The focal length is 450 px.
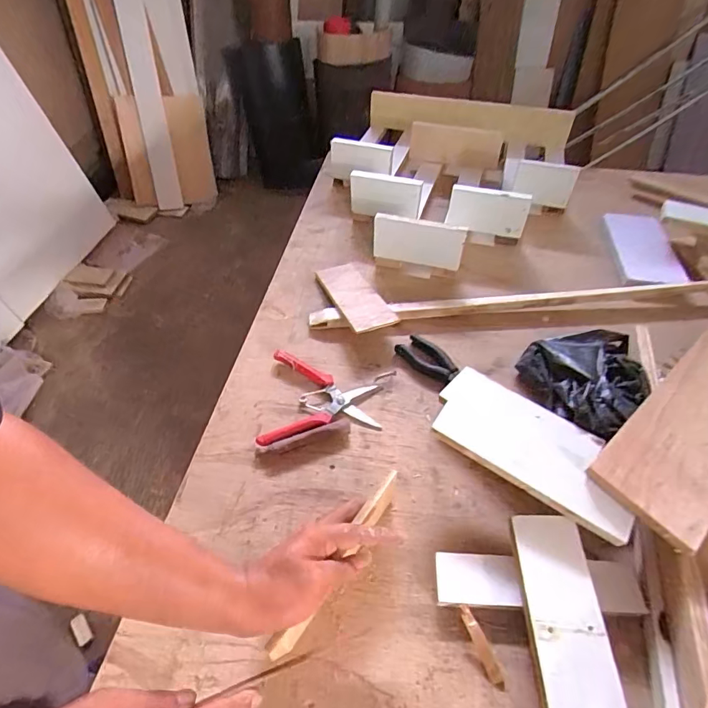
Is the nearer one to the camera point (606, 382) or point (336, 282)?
point (606, 382)

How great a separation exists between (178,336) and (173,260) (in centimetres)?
41.6

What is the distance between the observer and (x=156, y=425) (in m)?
1.35

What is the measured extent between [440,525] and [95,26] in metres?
2.31

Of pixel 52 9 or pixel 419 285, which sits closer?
pixel 419 285

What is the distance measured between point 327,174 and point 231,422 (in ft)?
2.10

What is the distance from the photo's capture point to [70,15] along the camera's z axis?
1794 millimetres

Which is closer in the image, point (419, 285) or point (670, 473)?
point (670, 473)

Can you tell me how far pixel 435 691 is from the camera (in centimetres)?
40.3

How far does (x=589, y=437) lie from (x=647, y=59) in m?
2.09

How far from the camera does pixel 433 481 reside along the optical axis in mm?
535

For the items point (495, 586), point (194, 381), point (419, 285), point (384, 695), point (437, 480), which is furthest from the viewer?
point (194, 381)

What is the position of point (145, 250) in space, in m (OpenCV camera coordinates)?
(-0.894, -0.445, 1.912)

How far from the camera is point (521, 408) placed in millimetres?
544

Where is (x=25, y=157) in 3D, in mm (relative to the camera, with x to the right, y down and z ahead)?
(-1227, -731, 1664)

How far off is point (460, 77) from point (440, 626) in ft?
6.89

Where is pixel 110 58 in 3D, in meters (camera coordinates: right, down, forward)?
(-1.028, -1.246, 1.879)

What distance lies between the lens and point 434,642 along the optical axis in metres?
0.43

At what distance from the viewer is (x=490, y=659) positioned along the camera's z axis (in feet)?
1.36

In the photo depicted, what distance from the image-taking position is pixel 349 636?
430 millimetres

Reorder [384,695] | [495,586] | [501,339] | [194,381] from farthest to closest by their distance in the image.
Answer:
[194,381] > [501,339] > [495,586] > [384,695]

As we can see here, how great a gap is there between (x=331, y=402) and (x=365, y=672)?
302 millimetres

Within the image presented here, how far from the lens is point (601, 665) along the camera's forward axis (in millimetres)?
389
